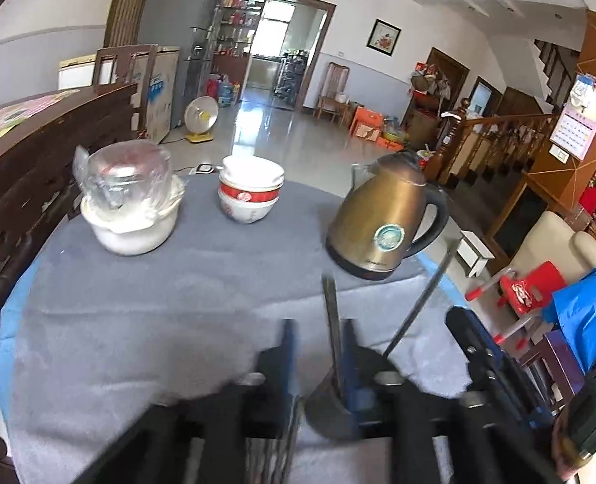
### I want to know how far the dark round metal holder cup near (329, 414) is from the camera. In centimetres, please.
~22.6 centimetres

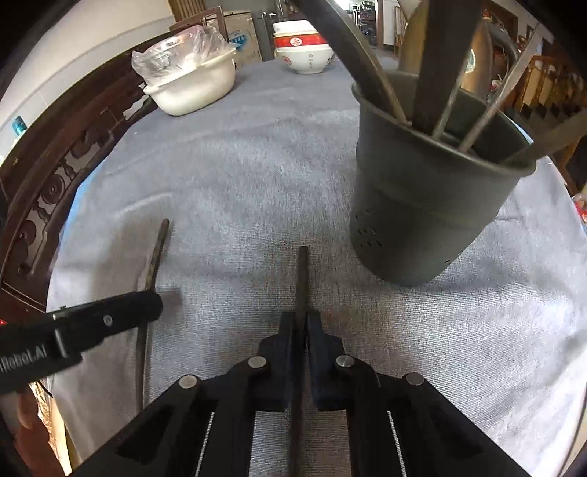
### I want to know how far the dark chopstick near (303, 279) is from the camera. In centimetres, please.
~13.9 centimetres

